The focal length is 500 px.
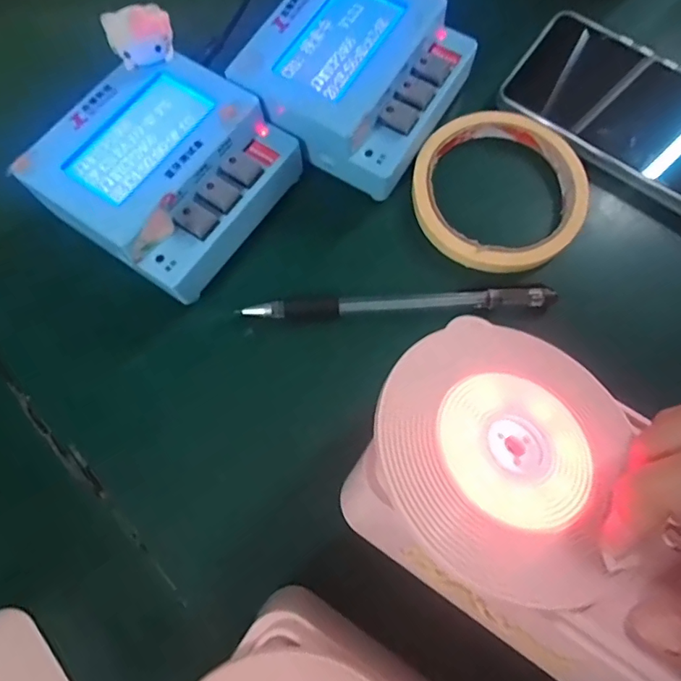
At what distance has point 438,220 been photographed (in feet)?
0.862

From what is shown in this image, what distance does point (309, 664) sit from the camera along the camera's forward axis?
183 mm

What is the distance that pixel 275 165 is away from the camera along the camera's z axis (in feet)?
0.828

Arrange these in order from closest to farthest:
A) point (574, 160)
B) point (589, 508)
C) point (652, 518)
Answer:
point (652, 518), point (589, 508), point (574, 160)

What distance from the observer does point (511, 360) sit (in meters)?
0.206

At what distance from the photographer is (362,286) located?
266 millimetres

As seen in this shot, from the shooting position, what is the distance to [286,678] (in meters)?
0.182

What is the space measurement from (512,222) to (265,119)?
148 mm

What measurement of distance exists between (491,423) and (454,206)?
155mm

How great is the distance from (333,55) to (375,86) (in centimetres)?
3.0

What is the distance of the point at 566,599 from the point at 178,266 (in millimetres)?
203

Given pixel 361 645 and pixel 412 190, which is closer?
pixel 361 645

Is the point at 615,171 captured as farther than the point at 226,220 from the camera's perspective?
Yes

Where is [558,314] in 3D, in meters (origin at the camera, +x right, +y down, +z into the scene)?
(0.226, -0.029, 0.515)

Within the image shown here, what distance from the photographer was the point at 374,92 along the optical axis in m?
0.243

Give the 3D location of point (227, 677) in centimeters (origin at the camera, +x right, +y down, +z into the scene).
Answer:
(-4.0, 11.8, 18.3)

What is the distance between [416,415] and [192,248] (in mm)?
135

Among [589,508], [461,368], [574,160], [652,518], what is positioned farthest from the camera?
[574,160]

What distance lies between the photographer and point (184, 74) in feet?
0.824

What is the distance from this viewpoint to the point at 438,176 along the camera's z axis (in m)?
0.293

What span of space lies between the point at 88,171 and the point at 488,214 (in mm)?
214

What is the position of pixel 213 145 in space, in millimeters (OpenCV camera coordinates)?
(-61, -94, 237)

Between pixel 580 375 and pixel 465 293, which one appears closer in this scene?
pixel 580 375
